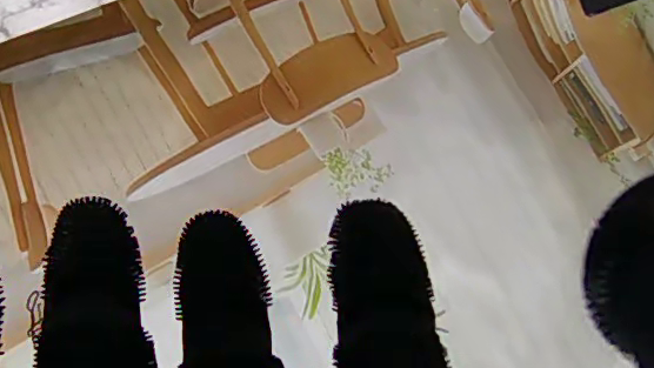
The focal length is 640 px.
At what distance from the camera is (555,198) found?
2.516 feet

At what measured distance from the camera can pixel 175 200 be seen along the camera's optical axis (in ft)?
1.656

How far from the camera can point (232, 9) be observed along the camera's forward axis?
578mm

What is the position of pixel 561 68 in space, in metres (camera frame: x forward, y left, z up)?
(0.850, -0.291, 0.145)

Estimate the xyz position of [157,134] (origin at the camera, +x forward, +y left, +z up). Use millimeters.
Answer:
(511, 139, 40)

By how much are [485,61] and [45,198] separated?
0.516 metres

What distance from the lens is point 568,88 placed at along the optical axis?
845 millimetres

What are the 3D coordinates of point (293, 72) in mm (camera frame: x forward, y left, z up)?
(602, 33, 105)

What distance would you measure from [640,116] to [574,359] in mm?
366

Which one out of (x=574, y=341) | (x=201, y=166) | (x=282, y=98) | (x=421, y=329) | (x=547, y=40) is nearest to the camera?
(x=421, y=329)

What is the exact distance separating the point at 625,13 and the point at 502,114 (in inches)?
13.12

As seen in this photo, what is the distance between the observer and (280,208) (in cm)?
55.4

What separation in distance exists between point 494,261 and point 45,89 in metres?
0.465

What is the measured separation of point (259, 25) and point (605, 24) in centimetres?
55.5

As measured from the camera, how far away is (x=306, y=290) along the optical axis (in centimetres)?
54.8

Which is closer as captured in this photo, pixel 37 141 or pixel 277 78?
pixel 37 141

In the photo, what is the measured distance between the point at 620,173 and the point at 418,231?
0.355m

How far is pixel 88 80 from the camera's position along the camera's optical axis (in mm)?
490

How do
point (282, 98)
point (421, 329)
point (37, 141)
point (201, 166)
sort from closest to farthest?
point (421, 329)
point (37, 141)
point (201, 166)
point (282, 98)

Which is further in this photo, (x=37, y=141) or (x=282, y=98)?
(x=282, y=98)

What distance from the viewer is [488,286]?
0.668 meters

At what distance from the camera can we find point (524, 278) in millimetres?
701

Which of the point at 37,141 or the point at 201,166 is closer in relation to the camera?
the point at 37,141
